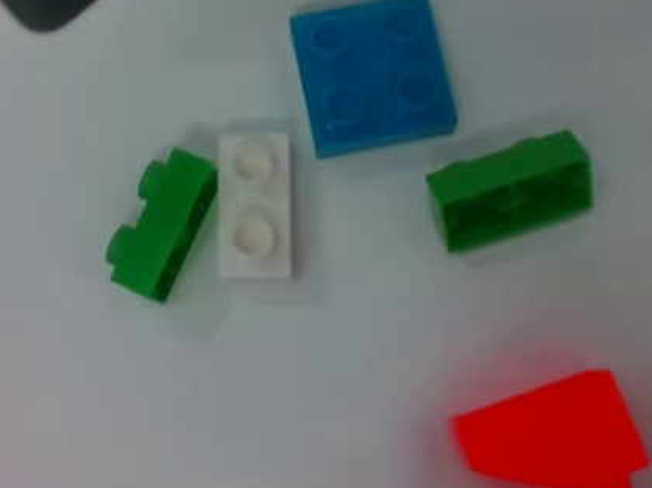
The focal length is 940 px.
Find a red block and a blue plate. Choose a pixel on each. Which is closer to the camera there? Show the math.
Red block: pixel (551, 434), depth ≈ 18.1 cm
Blue plate: pixel (373, 70), depth ≈ 20.5 cm
Compare the depths: 18.1 < 20.5
Answer: red block
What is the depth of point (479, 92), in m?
0.212
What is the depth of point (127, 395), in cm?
20.2
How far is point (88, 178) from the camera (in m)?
0.215
